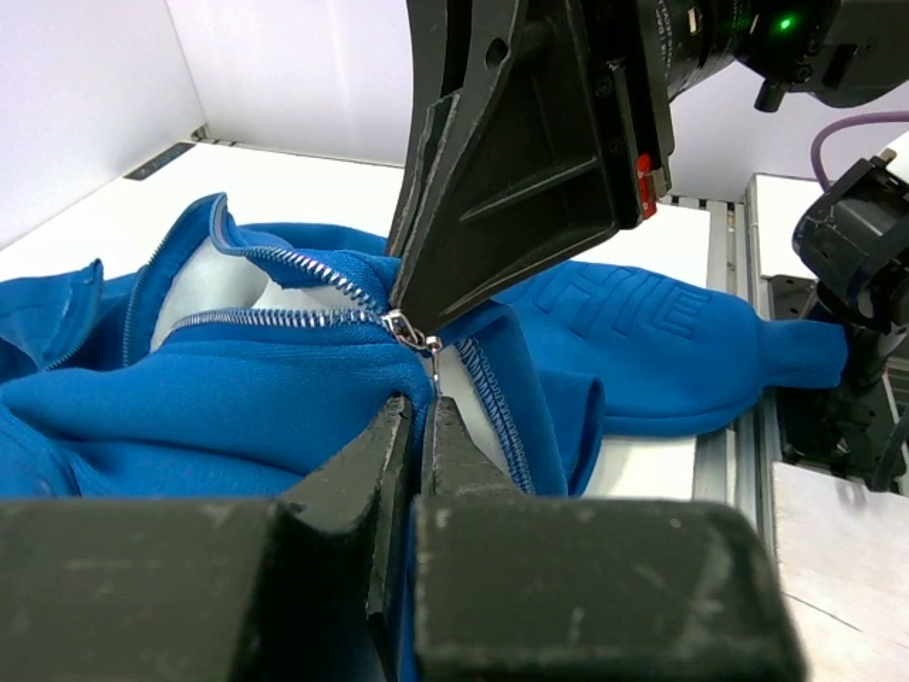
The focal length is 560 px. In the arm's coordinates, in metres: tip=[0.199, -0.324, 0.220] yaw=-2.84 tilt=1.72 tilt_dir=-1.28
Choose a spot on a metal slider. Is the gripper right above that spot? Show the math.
Metal slider: at (409, 334)
Going straight down, the gripper lands at: (423, 409)
Offset right in the image ≈ -0.003 m
Offset up in the image ≈ 0.014 m
Image right, in the arm's axes = (cos(yaw), sin(yaw)) = (cos(-2.84), sin(-2.84)) = (-0.955, -0.297)
Image up, in the arm's axes = (-sin(yaw), cos(yaw)) = (0.297, -0.955)
Move = offset right × image right + offset up × image up = -0.003 × (-0.955, -0.297) + 0.014 × (0.297, -0.955) = (0.007, -0.012) m
Goal = tip + move = (0.199, -0.324) + (0.007, -0.012) = (0.206, -0.336) m
Distance to move = √(0.007² + (-0.012)²) = 0.014 m
Lined up (within 0.02 m)? 0.014 < 0.02, so yes
